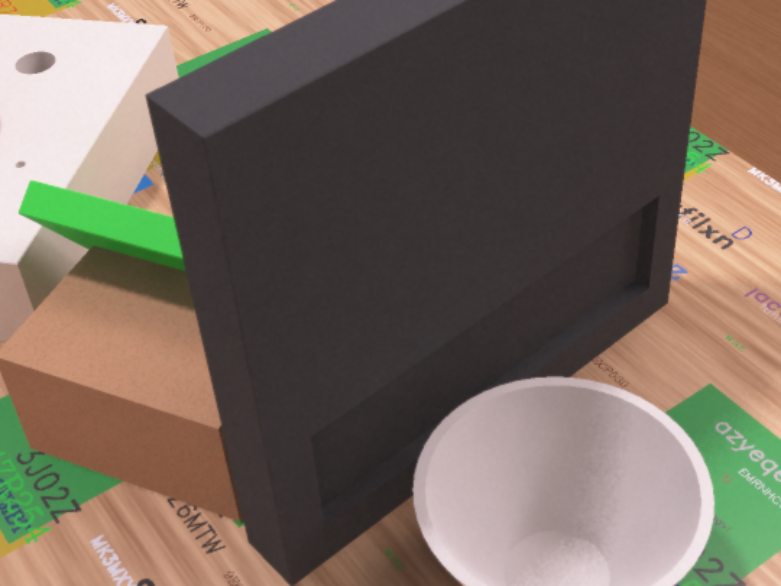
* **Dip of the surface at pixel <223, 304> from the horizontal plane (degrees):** 90 deg
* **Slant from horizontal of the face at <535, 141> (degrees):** 90 deg
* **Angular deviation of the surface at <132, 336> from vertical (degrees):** 90 deg
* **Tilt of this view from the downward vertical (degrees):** 46 deg
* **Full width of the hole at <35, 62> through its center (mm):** 19 millimeters
